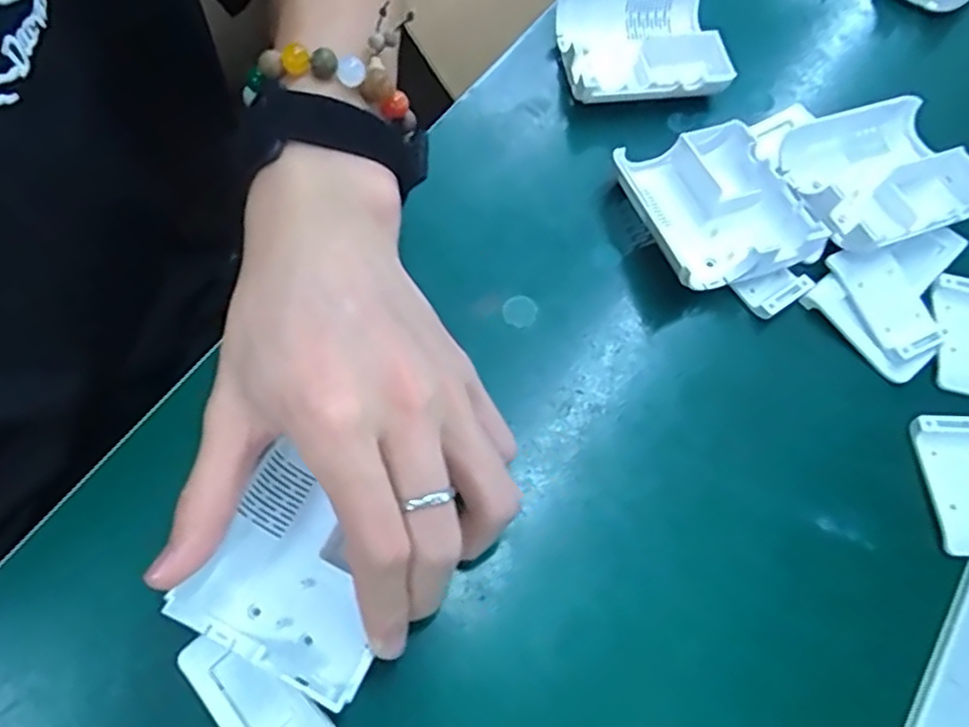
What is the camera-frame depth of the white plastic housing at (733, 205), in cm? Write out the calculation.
Edges: (613, 154), (826, 240)
Real size parallel to the image plane ≈ 10.7 cm
Size in the image = sqrt((826 - 613)^2 + (240 - 154)^2) = 230 px
Focal length ≈ 660 px
Distance = focal length * real size / size in the image = 660 * 10.7 / 230 = 30.7 cm
